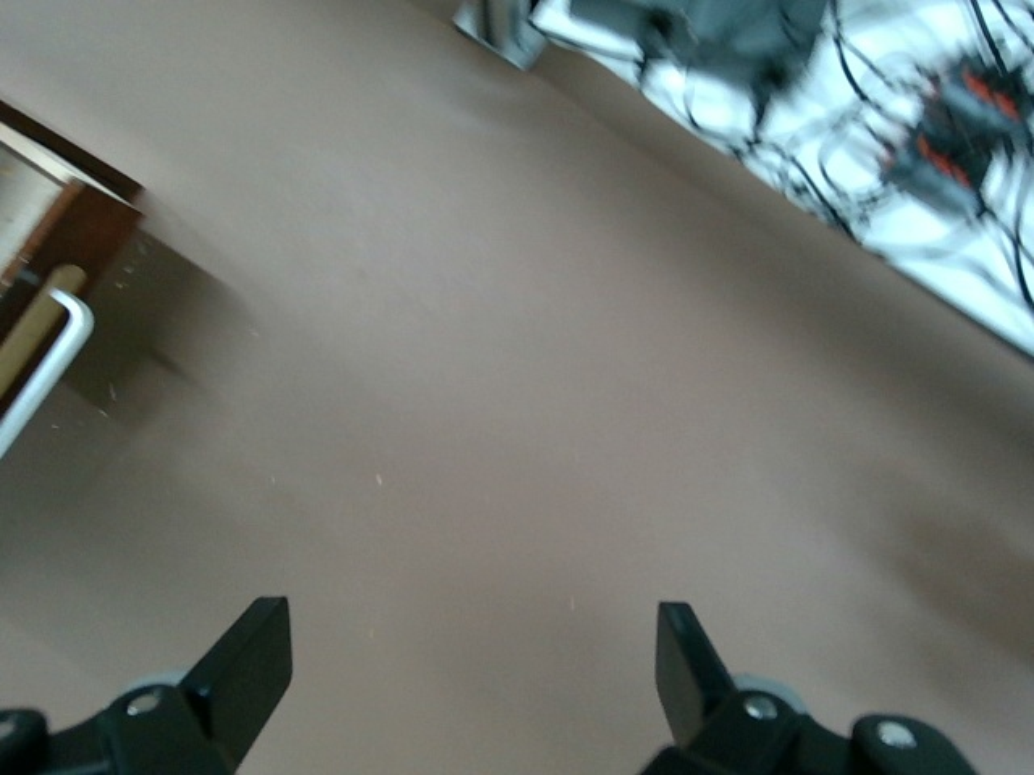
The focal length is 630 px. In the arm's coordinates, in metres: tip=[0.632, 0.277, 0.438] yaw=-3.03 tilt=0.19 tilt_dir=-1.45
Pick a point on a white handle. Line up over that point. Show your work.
White handle: pixel (76, 330)
Going straight down, the gripper lands at: (507, 484)
Error right in the image: about -0.314 m
Error up in the image: about 0.130 m
Image right, in the arm's axes = (cos(yaw), sin(yaw)) = (cos(-3.03), sin(-3.03)) = (-0.994, -0.111)
Image up, in the arm's axes = (-sin(yaw), cos(yaw)) = (0.111, -0.994)
Move = error right * image right + error up * image up = -0.314 * (-0.994, -0.111) + 0.130 * (0.111, -0.994) = (0.327, -0.094) m
Goal = tip + move = (0.632, 0.277) + (0.327, -0.094) = (0.959, 0.183) m
Length of the move = sqrt(0.327^2 + (-0.094)^2) = 0.340 m
Already lined up (within 0.02 m)? 0.340 >= 0.02, so no
